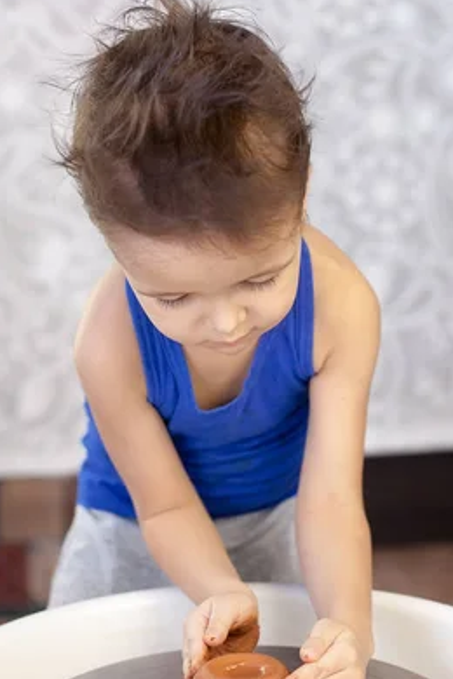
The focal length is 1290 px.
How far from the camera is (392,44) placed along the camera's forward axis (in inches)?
71.6

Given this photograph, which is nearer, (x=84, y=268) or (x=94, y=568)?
(x=94, y=568)

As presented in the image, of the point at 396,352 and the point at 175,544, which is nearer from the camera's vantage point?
the point at 175,544

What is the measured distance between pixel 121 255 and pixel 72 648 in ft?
0.99

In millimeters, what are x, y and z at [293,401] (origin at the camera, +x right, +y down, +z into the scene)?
(55, 51, 1061)

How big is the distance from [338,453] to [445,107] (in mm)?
1002

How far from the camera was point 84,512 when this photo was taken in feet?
3.90

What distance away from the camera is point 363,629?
2.81ft

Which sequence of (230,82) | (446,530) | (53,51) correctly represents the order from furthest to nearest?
(446,530), (53,51), (230,82)

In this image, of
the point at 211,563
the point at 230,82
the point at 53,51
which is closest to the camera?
the point at 230,82

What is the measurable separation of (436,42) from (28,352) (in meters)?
0.72

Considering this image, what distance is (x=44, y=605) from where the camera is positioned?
191cm

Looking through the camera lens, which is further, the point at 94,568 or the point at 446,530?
the point at 446,530

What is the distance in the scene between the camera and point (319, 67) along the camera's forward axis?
180 centimetres

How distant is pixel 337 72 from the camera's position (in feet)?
5.92

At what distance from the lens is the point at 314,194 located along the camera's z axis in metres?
1.83

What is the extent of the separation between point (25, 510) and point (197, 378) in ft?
3.03

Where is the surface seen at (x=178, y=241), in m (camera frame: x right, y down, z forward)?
(-0.03, -0.06, 0.75)

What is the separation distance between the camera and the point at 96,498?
1178 millimetres

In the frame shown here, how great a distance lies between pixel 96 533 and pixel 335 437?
0.98 ft

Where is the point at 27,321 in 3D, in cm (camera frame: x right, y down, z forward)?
(-28, -3, 180)

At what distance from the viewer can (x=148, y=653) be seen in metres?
0.93

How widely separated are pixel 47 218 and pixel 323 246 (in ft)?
2.61
